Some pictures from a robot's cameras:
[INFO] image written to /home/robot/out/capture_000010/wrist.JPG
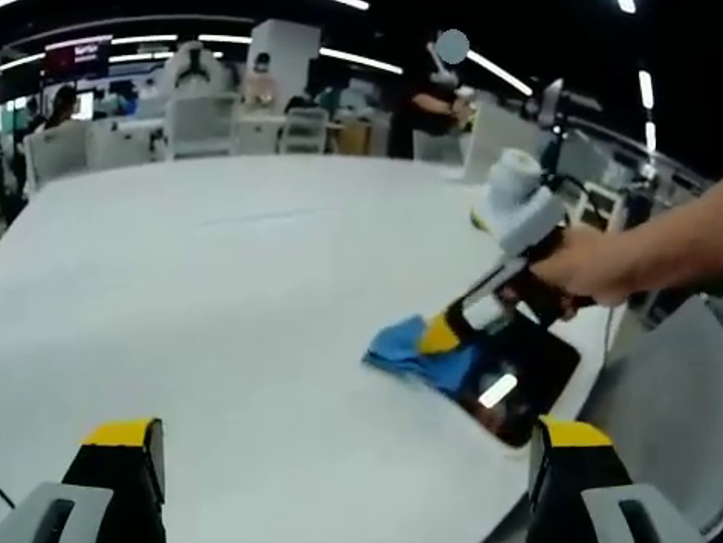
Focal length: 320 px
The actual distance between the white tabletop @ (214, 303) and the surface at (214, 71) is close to 2510 millimetres.
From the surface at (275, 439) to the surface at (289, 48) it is 4704 millimetres.
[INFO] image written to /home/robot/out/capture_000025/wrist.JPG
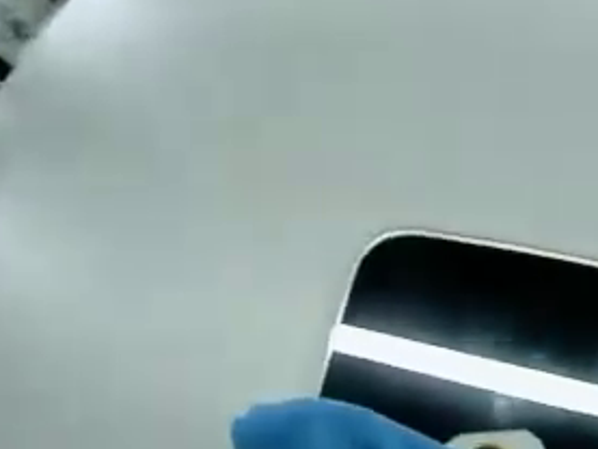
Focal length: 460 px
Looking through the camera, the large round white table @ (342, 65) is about 221 millimetres away.
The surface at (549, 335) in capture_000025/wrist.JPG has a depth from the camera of 120 millimetres.
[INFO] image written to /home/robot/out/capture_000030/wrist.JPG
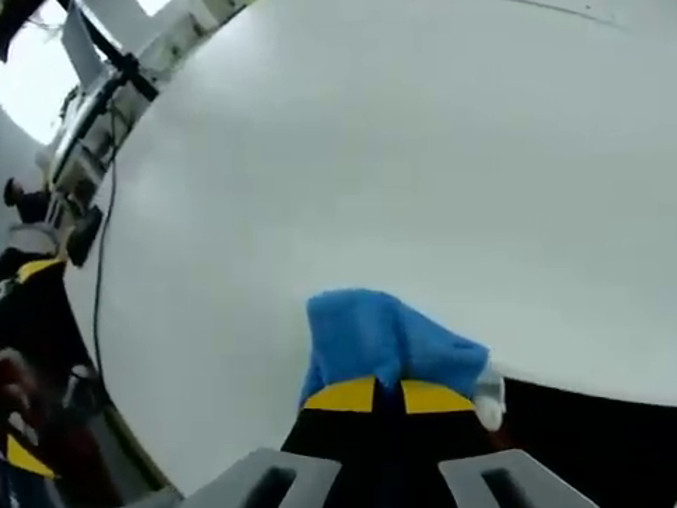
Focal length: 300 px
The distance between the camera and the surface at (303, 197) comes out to 192 millimetres.
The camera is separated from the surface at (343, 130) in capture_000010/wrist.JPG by 4001 millimetres.
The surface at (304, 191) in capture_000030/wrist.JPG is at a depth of 193 millimetres.
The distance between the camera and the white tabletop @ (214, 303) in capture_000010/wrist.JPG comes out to 347 millimetres.
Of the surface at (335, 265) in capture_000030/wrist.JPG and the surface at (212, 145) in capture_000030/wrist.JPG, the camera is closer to the surface at (335, 265) in capture_000030/wrist.JPG.
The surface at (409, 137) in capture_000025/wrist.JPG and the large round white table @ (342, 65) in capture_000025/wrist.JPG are 64 millimetres apart.
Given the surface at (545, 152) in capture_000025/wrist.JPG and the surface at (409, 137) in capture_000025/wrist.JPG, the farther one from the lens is the surface at (409, 137) in capture_000025/wrist.JPG.
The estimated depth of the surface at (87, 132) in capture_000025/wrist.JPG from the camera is 297 millimetres.
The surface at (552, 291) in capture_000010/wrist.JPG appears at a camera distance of 237 millimetres.
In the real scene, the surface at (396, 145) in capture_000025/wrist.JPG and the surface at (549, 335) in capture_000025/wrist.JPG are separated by 97 millimetres, point to point.
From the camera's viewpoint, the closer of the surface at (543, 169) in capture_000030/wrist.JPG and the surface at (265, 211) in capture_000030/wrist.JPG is the surface at (543, 169) in capture_000030/wrist.JPG.
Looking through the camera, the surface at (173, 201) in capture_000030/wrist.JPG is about 258 millimetres away.
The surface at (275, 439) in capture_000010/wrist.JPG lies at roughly 218 millimetres from the camera.
